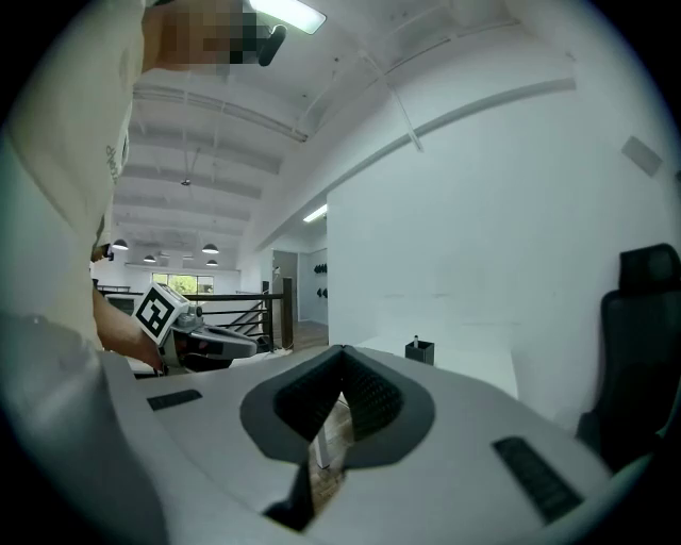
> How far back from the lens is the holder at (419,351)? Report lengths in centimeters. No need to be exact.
51 cm or so.
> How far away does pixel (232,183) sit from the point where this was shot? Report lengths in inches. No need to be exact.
126 in or so.
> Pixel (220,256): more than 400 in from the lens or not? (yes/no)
no
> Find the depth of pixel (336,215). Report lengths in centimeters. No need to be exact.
It's about 144 cm away.
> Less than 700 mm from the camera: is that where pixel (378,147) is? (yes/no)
no
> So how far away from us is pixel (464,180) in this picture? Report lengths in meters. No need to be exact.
Estimated at 0.67 m.
